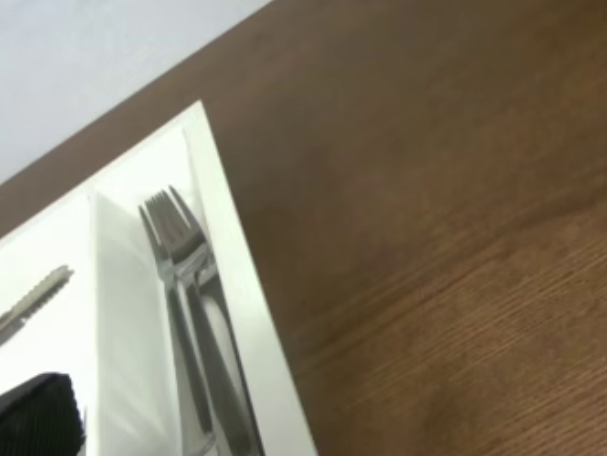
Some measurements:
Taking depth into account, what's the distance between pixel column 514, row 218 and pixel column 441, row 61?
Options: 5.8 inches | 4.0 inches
5.8 inches

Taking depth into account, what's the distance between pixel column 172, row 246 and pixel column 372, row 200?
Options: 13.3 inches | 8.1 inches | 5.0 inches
5.0 inches

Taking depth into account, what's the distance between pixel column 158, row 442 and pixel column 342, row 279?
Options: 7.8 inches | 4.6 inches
4.6 inches

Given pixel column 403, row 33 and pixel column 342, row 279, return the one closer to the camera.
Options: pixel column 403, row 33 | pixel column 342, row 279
pixel column 342, row 279

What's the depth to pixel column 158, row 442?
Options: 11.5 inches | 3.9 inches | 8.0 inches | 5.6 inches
11.5 inches

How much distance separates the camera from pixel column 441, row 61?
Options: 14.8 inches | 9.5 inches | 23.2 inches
14.8 inches

